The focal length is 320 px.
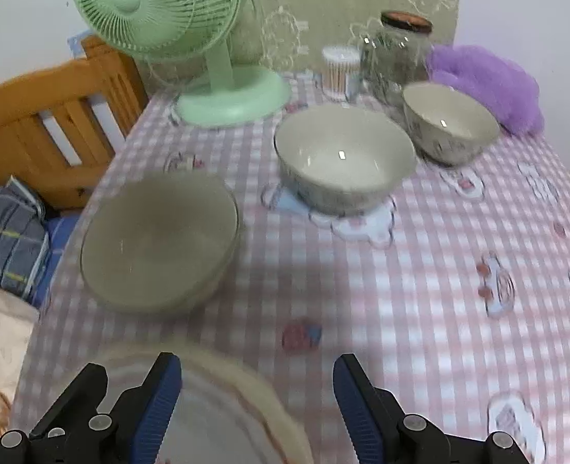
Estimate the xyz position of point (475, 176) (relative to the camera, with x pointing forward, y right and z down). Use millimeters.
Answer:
(347, 242, -78)

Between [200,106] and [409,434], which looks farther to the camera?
[200,106]

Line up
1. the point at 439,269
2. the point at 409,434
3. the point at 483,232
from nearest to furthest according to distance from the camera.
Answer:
the point at 409,434 → the point at 439,269 → the point at 483,232

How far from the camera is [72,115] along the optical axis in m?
0.546

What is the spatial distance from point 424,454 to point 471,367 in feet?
0.676

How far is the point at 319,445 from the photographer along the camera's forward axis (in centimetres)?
18.7

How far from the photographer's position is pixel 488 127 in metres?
0.317

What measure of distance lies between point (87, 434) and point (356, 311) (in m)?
0.222

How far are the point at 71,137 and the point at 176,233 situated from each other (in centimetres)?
57.3

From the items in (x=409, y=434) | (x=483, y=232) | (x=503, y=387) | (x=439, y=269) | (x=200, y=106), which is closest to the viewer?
(x=409, y=434)

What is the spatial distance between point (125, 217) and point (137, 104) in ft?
1.301

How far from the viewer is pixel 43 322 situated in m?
0.246

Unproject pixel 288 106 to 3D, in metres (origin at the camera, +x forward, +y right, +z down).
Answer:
(0.437, 0.008, -0.182)

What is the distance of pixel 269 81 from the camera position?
447mm

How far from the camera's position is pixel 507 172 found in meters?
0.357

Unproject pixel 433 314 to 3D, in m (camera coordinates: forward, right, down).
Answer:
(0.245, 0.129, 0.066)

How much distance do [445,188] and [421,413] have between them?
244mm

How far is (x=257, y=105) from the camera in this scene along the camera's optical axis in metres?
0.416

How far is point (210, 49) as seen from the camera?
0.379 m

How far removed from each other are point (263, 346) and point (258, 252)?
87 millimetres

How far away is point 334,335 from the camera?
0.238 metres

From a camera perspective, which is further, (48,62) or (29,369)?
(48,62)
